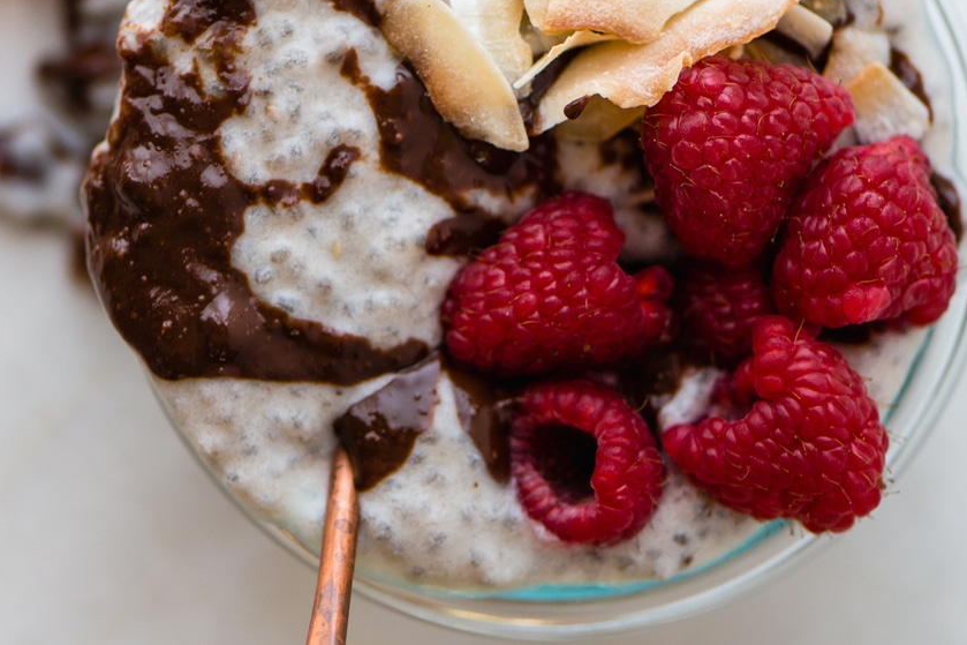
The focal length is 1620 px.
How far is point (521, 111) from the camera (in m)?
0.169
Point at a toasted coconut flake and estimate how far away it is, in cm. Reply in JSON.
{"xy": [677, 46], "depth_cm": 16.6}
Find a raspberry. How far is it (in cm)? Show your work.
Pixel: (554, 295)
Opposite edges: (444, 322), (663, 269)
Span in the image = sqrt((663 - 444)^2 + (322 - 269)^2) = 225 px
Actual span ≈ 2.3 cm
Depth = focal length * actual span / span in the image = 1620 * 2.3 / 225 = 16.6 cm
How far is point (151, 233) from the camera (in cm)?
17.0
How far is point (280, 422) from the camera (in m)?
0.172
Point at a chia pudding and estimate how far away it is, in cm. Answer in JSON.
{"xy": [398, 190], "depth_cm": 17.0}
